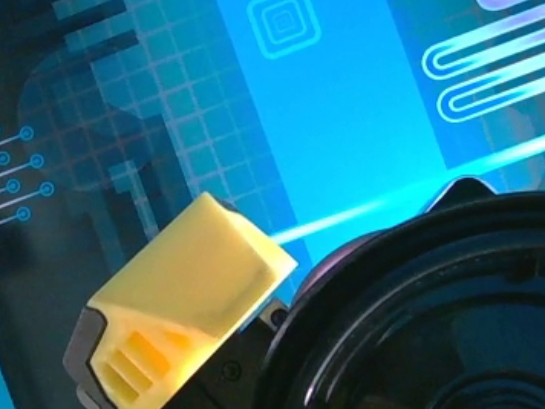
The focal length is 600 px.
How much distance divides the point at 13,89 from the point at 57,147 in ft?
0.299

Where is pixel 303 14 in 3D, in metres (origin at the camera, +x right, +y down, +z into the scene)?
(0.037, -0.225, 0.719)

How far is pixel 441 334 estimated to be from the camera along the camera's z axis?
9.6cm

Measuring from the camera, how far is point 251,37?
72.4 centimetres

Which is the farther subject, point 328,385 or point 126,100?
point 126,100

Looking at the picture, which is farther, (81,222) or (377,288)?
(81,222)

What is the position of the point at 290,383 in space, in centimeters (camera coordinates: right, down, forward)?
(0.3, 2.6, 8.7)

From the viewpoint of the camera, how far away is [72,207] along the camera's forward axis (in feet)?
2.403

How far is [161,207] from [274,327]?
22.19 inches

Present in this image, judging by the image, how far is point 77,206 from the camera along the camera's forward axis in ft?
2.403

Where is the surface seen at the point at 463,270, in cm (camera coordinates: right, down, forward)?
(2.9, 1.0, 9.1)

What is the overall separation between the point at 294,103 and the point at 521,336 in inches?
25.24

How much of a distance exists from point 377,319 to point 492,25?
0.697m

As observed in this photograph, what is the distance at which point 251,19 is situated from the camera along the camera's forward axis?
0.724 meters

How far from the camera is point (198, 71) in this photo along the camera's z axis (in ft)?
2.386

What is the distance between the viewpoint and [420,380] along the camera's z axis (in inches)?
3.81

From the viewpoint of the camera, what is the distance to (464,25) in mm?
707

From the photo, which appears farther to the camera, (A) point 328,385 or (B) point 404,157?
(B) point 404,157

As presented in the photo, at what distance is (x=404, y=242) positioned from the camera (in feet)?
0.295

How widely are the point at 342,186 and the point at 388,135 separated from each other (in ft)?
0.264

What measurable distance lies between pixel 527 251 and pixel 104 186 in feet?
2.258
